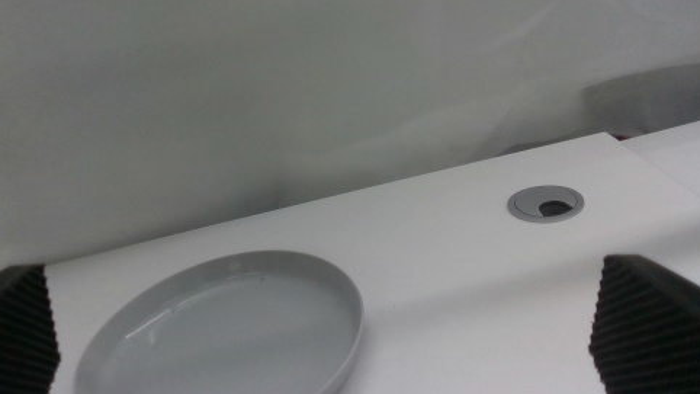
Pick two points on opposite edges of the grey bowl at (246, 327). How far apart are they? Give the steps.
Real span ≈ 18.2 cm
Opposite edges: (108, 322), (362, 322)
Span in the image = 362 - 108 = 254 px
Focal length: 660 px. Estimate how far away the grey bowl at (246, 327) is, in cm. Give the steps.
Depth = focal length × real span / span in the image = 660 × 18.2 / 254 = 47.3 cm
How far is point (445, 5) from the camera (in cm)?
60.2
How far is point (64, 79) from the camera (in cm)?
56.8
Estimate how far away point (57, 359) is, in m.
0.122
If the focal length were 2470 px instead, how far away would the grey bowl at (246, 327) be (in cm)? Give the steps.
Depth = focal length × real span / span in the image = 2470 × 18.2 / 254 = 177.0 cm
